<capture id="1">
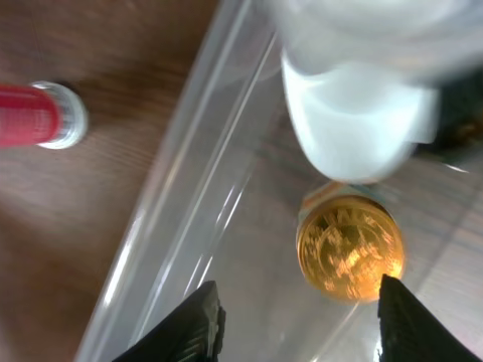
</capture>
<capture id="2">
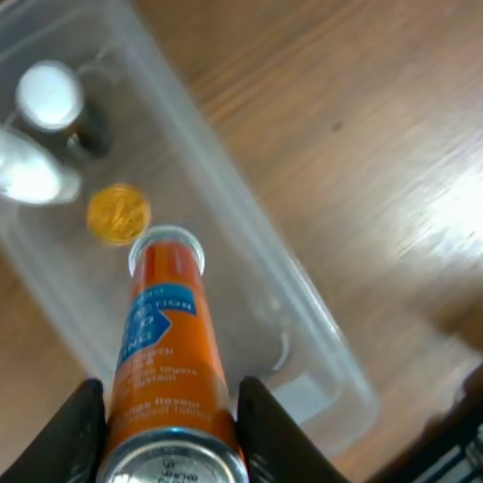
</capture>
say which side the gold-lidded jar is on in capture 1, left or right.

right

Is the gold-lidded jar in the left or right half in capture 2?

left

